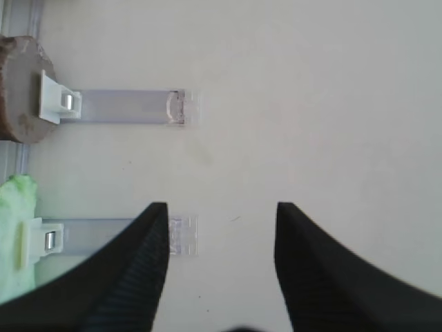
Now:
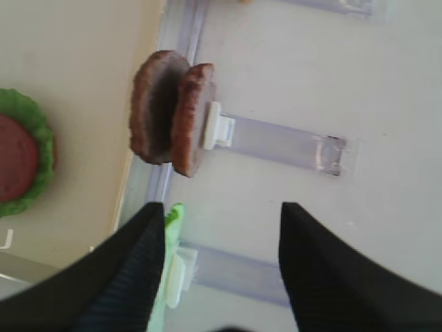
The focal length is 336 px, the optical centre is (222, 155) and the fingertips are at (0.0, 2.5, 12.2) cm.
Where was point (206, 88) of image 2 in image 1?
[26, 57]
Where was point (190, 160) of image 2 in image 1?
[9, 119]
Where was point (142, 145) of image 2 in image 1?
out of view
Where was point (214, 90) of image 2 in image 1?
[50, 66]
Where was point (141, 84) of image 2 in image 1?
out of view
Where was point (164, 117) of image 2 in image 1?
out of view
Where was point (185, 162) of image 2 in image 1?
[6, 122]
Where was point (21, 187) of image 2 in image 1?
out of view
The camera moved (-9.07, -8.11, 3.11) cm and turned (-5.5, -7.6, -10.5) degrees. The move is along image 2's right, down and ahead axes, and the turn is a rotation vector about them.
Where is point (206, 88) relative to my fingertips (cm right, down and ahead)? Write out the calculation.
In image 1: (26, 57)
Lens distortion: small
With the camera's turn undone = (26, 57) rotated by (5.5, 7.6, 10.5) degrees = (99, -1)
Shift in x = 99 - 206 = -107 px
Pixels from centre = 99 - 222 = -123 px
Depth = (focal length * move right - pixels from centre * move ahead) / shift = (336 * (-9.07) - (-123) * 3.11) / (-107) = (-3047.52 - (-382.53)) / (-107) = -2664.99 / (-107) = 24.9 cm
Right of the camera = (x - centre x) * depth / focal length = (206 - 222) * 24.9 / 336 = -1.2 cm
Down from the camera = (y - centre y) * depth / focal length = (88 - 155) * 24.9 / 336 = -5.0 cm
Offset = (right, down, depth) - fingertips = (-1.2, -5.0, 24.9) - (0.0, 2.5, 12.2) = (-1.2, -7.5, 12.7) cm
Would the fingertips close on that exact spot? no
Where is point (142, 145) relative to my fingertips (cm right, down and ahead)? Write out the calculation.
In image 1: out of view, so can't triangulate
Depth by eye ~ 24.1 cm
Right of the camera = (x - centre x) * depth / focal length = (142 - 222) * 24.1 / 336 = -5.7 cm
Down from the camera = (y - centre y) * depth / focal length = (145 - 155) * 24.1 / 336 = -0.7 cm
Offset = (right, down, depth) - fingertips = (-5.7, -0.7, 24.1) - (0.0, 2.5, 12.2) = (-5.7, -3.2, 11.9) cm
Would the fingertips close on that exact spot? no
